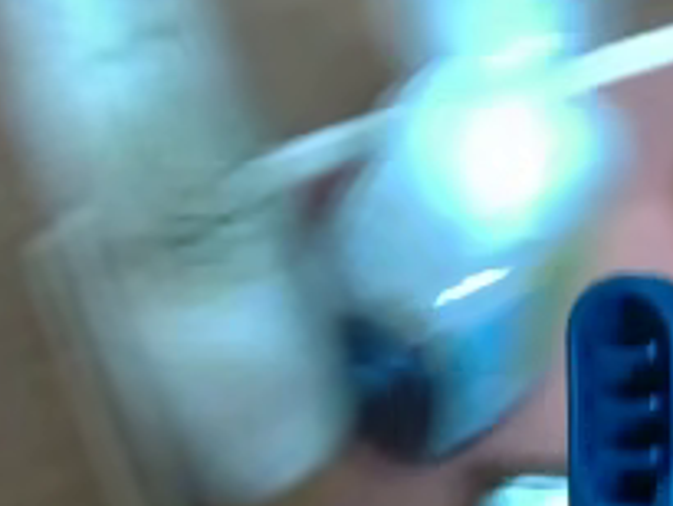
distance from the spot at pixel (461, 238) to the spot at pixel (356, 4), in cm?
21.5 centimetres

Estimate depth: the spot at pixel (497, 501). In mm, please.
286 millimetres

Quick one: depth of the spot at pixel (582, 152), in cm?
22.6 centimetres

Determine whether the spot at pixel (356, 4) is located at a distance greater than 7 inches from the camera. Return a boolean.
true

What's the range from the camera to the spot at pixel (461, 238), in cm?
22.3 centimetres

